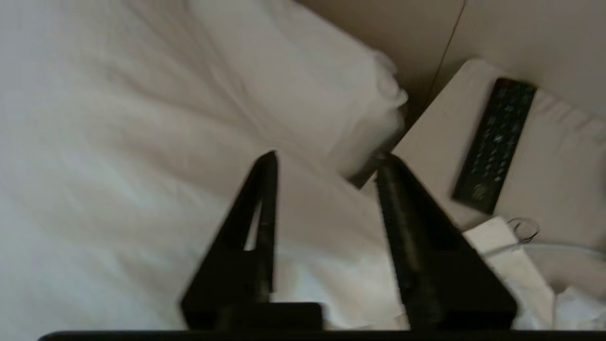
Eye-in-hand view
Question: Give me the longest visible dimension of the black remote. Round it.
Answer: About 18 cm.

Question: Straight-line distance, the white pillow to the black remote? Round it.
Answer: About 26 cm.

